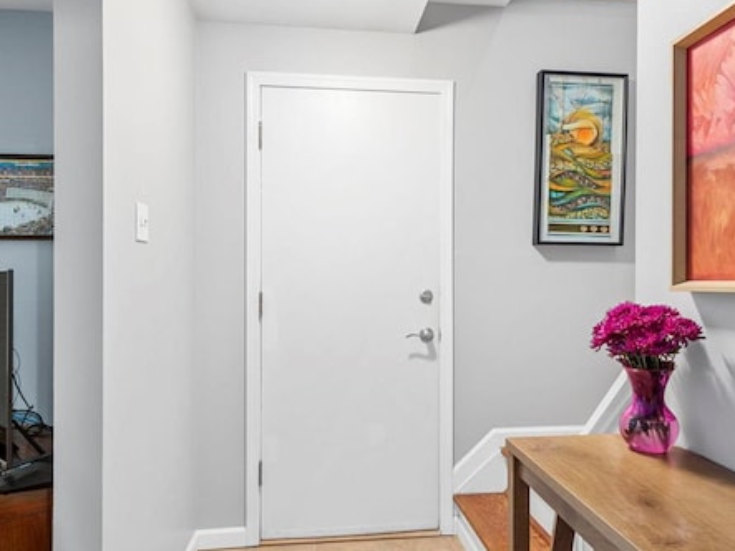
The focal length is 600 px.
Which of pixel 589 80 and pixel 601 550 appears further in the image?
pixel 589 80

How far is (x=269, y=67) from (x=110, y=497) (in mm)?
1867

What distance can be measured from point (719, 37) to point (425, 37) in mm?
1764

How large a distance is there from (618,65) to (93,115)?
2.33m

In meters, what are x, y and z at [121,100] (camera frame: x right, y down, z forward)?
(-0.68, -0.48, 1.69)

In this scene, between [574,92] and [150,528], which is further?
[574,92]

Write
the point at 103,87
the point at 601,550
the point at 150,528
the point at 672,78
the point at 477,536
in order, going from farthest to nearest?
the point at 477,536
the point at 150,528
the point at 103,87
the point at 672,78
the point at 601,550

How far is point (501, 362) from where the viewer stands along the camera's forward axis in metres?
2.79

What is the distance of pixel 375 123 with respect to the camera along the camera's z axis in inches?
107

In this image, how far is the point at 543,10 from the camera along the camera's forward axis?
2.76m

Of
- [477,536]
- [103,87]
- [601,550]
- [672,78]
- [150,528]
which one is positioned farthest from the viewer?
[477,536]

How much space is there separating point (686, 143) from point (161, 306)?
66.5 inches

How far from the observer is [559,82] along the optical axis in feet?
8.99

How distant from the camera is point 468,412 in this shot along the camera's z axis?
277 centimetres

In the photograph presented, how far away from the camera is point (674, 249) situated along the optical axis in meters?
1.26

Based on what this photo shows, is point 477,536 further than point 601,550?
Yes

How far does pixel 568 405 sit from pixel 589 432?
3.19 feet

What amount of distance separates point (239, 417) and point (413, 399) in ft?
2.56

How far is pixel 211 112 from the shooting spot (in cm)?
267

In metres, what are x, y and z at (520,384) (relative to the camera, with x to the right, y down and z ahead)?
(0.72, 0.51, 2.80)

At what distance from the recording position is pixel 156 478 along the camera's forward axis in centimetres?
206

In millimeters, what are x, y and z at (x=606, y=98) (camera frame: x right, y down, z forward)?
(1119, -826, 2743)

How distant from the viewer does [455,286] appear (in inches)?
109
